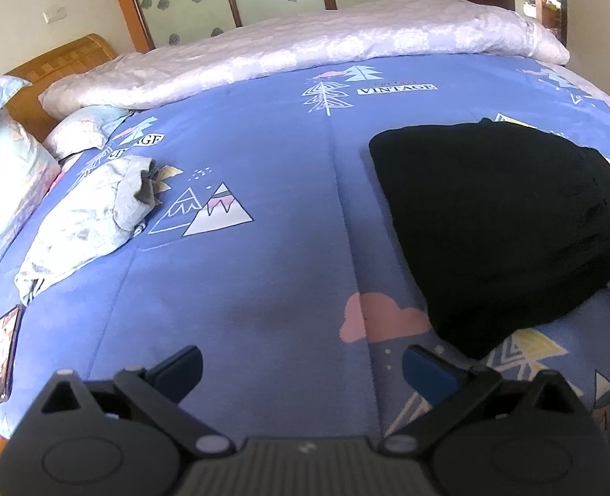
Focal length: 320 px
the black pants at 508,233 distance from lens - 21 centimeters.
measured distance the blue patterned bedspread at 256,258 to the crumpled light grey garment at 85,224 - 26 centimeters.
nearer to lens (the rolled pale quilt at 299,53 / the crumpled light grey garment at 85,224) - The crumpled light grey garment.
Distance (point 226,102, the black pants at 508,233) - 69 centimeters.
camera range to the blue patterned bedspread at 256,258 - 30 centimeters.
true distance point 229,326 to the rolled pale quilt at 299,53 - 80 centimeters.
